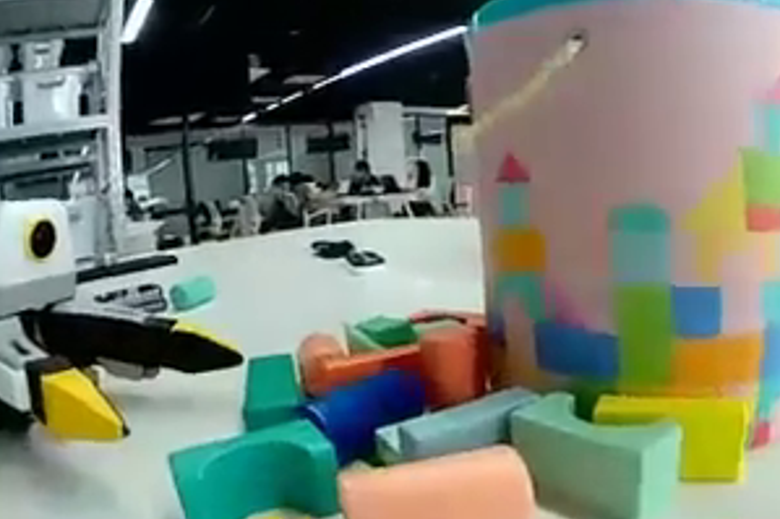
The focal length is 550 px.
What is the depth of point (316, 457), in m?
0.183
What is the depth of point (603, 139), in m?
0.196
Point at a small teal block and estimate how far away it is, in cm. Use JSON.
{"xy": [468, 426], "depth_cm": 19.9}
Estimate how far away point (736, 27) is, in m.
0.172
